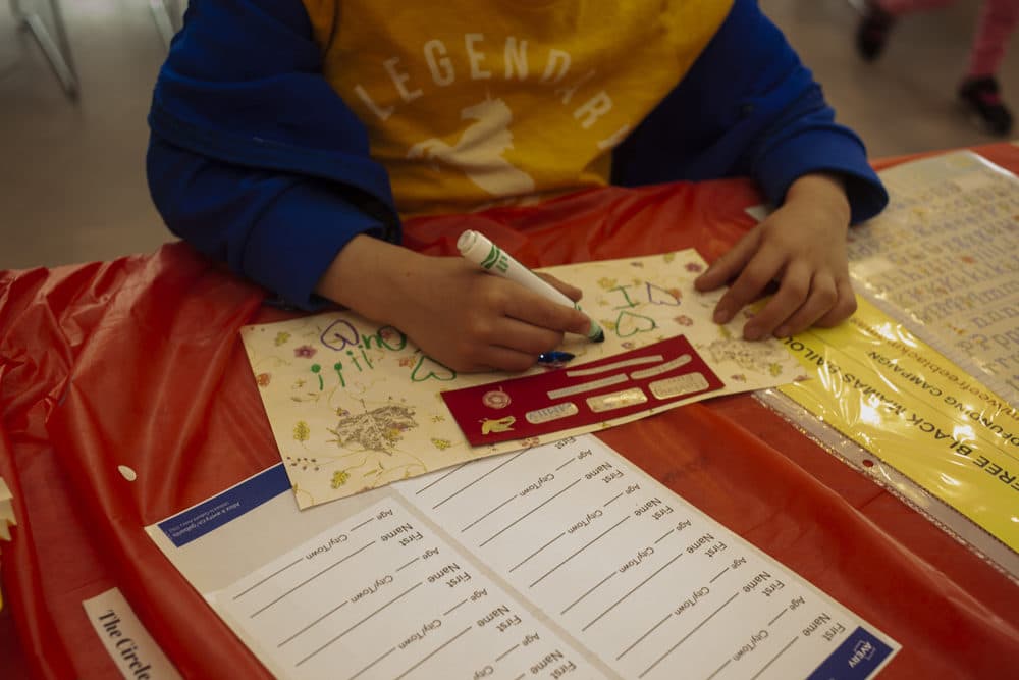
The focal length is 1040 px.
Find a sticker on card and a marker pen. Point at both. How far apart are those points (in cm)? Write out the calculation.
Sticker on card: at (584, 393), depth ≈ 58.5 cm
Marker pen: at (516, 272), depth ≈ 59.0 cm
Offset across the image ≈ 7.8 cm
Depth offset = 59.0 − 58.5 = 0.5 cm
Total distance = √(offset across the image² + depth offset²) = √(7.8² + 0.5²) = 7.8 cm
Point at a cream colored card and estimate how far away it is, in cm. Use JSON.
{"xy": [396, 388], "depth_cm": 57.9}
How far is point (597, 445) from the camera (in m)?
0.557
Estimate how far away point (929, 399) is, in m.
0.597
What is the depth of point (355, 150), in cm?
65.6
